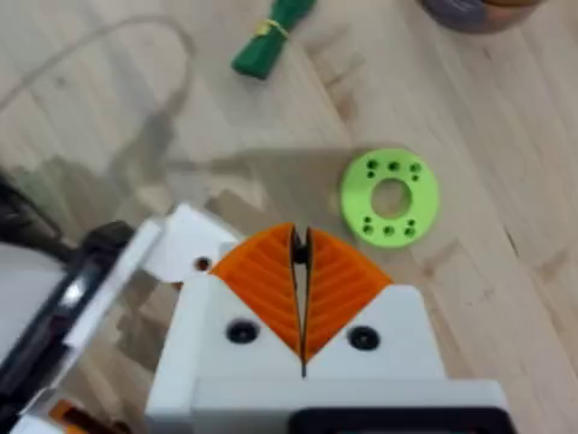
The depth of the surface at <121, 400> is 42.7 cm.
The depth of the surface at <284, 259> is 17.2 cm.
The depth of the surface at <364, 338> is 13.4 cm.
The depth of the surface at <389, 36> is 38.8 cm.
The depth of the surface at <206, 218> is 22.9 cm.
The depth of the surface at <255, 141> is 39.6 cm.
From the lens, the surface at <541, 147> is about 40.9 cm away.
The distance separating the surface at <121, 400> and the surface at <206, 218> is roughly 29.0 cm.
